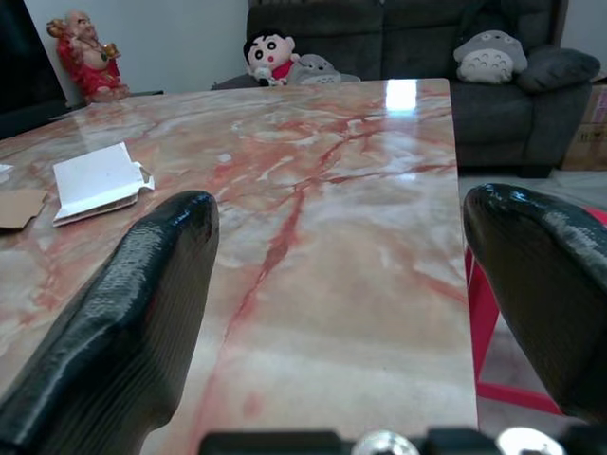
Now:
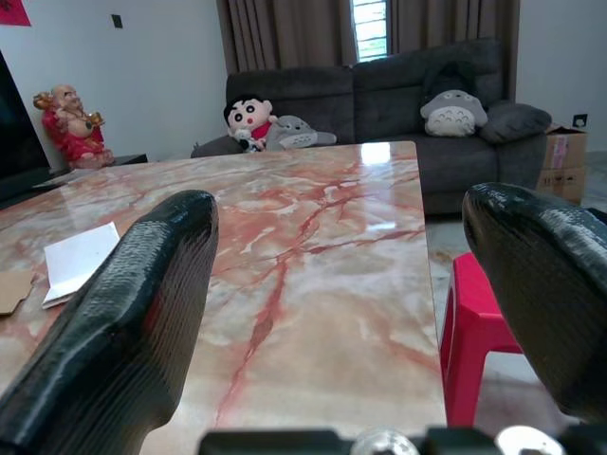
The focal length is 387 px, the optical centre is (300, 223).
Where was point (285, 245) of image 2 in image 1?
[303, 175]
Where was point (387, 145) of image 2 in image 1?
[417, 81]
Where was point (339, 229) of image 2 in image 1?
[361, 161]
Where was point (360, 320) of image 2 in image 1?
[382, 250]
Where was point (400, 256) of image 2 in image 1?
[428, 189]
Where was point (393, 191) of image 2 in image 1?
[422, 126]
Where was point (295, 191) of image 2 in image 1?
[316, 124]
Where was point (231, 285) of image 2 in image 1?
[245, 211]
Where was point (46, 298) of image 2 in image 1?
[57, 216]
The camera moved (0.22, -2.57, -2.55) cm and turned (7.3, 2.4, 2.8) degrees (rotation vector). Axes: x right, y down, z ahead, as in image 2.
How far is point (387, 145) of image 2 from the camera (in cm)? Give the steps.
Same point in image 1: (417, 81)
Lens distortion: small
With the camera's turn undone = (417, 81) rotated by (-7.3, -2.4, -2.8) degrees = (390, 131)
Parallax in y = 131 − 145 = -14 px
Pixels from centre = 131 − 223 = -92 px
Depth = (focal length × move down − pixels from centre × move ahead) / parallax = (387 × (-2.57) − (-92) × (-2.55)) / (-14) = (-994.59 − 234.6) / (-14) = -1229.19 / (-14) = 87.8 cm
